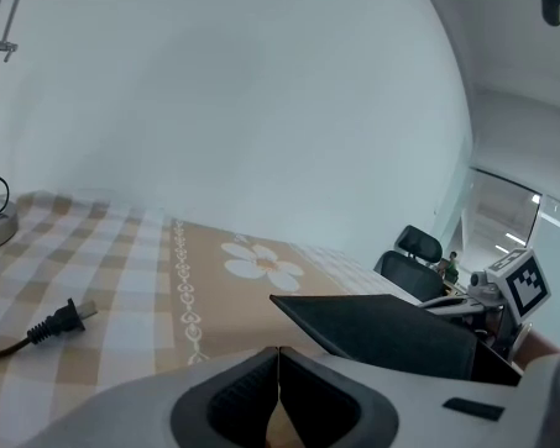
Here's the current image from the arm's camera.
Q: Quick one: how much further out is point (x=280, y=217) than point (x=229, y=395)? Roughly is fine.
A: approximately 50 centimeters
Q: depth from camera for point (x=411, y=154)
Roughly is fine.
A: approximately 83 centimeters
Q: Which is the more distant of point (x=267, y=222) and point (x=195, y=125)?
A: point (x=267, y=222)
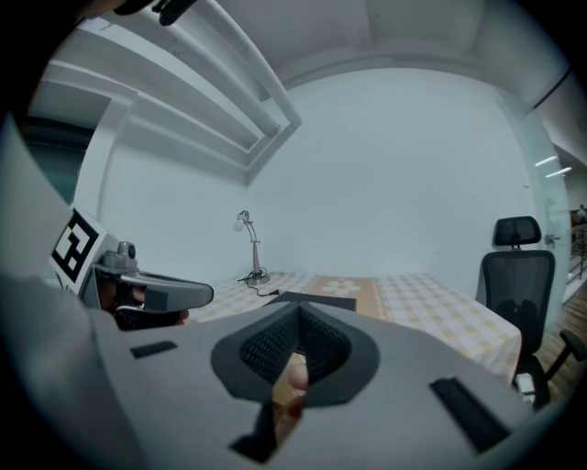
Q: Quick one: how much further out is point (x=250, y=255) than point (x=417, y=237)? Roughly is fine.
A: approximately 46 centimeters
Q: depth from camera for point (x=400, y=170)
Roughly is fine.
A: approximately 65 centimeters
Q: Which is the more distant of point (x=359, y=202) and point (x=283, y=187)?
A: point (x=283, y=187)
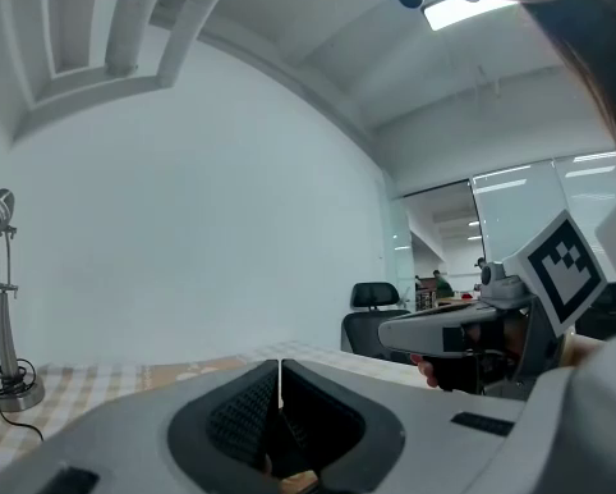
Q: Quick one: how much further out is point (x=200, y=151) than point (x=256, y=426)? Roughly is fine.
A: approximately 61 centimeters
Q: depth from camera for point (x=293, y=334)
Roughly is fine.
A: approximately 86 centimeters
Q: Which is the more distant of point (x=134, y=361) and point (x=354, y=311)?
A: point (x=354, y=311)
